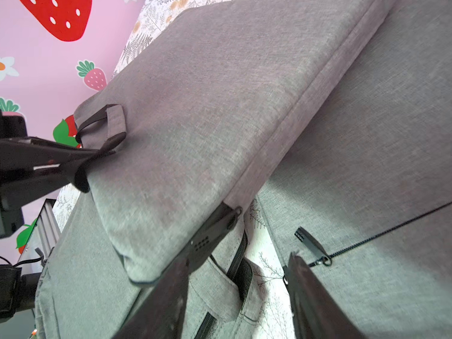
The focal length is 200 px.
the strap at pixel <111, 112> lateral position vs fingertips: 128 millimetres to the left.
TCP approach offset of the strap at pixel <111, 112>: 137 millimetres.
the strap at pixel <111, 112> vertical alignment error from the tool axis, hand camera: 34 millimetres up.
